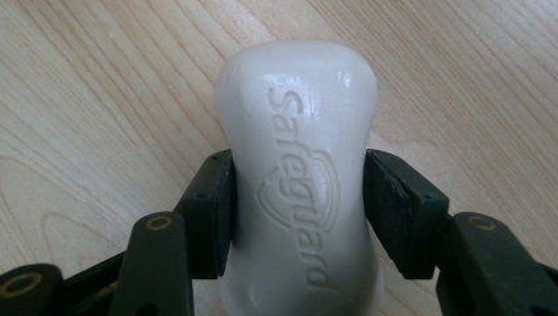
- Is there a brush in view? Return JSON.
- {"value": false}
- Find the depth of the surface at <49, 229>. Answer in cm. Return JSON.
- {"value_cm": 10.9}
- soap visible? Return JSON.
- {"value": true}
